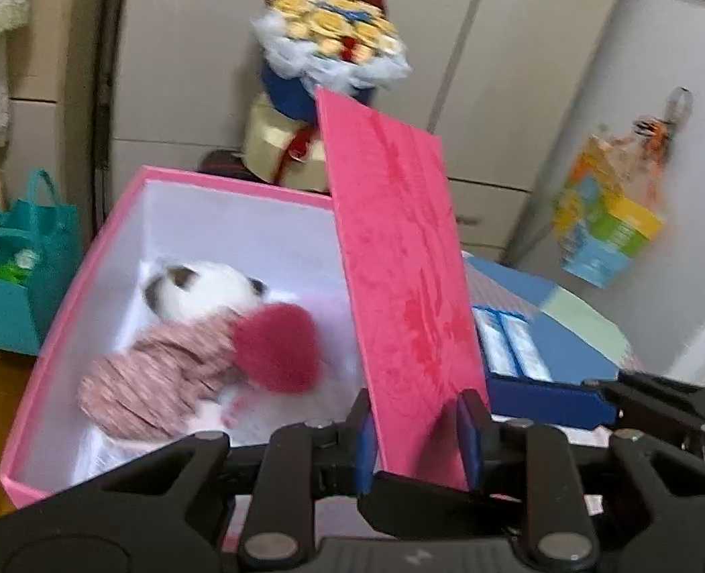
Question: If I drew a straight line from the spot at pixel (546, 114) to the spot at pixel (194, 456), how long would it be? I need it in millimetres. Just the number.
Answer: 1245

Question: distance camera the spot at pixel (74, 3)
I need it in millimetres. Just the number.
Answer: 858

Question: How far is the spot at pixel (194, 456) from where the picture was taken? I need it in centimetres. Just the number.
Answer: 9.2

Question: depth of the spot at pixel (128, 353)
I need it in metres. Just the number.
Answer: 0.281

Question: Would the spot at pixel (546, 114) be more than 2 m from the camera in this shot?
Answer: No

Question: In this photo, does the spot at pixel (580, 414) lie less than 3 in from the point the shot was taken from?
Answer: No

